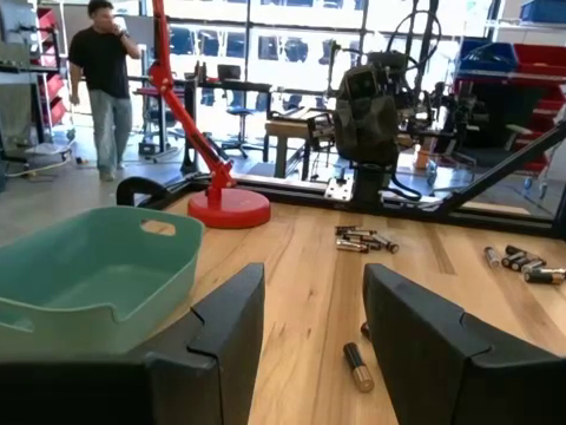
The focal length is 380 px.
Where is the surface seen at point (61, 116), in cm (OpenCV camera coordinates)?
(-207.5, -90.1, 355.9)

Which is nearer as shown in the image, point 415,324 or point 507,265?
point 415,324

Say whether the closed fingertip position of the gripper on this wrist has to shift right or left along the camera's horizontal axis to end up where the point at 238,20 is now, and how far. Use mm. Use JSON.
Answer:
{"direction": "left", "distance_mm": 359}

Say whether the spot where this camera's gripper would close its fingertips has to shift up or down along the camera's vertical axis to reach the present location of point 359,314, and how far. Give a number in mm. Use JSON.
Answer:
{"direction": "down", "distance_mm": 81}

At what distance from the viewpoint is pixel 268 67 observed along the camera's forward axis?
3.067m

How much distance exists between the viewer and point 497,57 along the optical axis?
2360 mm

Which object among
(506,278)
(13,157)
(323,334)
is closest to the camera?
(323,334)

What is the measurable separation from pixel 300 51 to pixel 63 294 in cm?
296.5

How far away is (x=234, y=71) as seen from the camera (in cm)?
302.2

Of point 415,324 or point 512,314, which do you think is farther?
point 512,314

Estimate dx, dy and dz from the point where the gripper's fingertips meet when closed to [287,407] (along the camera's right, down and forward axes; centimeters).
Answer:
(-0.7, 11.8, 15.8)

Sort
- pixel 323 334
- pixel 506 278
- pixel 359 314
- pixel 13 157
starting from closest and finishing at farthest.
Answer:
pixel 323 334 → pixel 359 314 → pixel 506 278 → pixel 13 157

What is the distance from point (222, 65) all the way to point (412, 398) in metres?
3.202

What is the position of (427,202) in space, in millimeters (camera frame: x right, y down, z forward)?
(262, -18, 693)

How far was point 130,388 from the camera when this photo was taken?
35mm

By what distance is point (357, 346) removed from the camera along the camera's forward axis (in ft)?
1.087

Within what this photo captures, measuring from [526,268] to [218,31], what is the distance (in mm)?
3093

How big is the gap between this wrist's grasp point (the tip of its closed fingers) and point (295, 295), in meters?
0.298

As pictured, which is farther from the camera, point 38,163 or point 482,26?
point 38,163

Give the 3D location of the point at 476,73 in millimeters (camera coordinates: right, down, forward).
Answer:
(1198, -856, 2355)

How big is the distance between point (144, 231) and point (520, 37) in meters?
3.296

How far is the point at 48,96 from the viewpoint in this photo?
133.98 inches

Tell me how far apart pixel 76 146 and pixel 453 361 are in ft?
13.952

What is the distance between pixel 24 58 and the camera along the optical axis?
3.168 meters

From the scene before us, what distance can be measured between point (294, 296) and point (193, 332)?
1.112 feet

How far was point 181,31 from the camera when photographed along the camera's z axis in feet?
10.122

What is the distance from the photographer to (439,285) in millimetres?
439
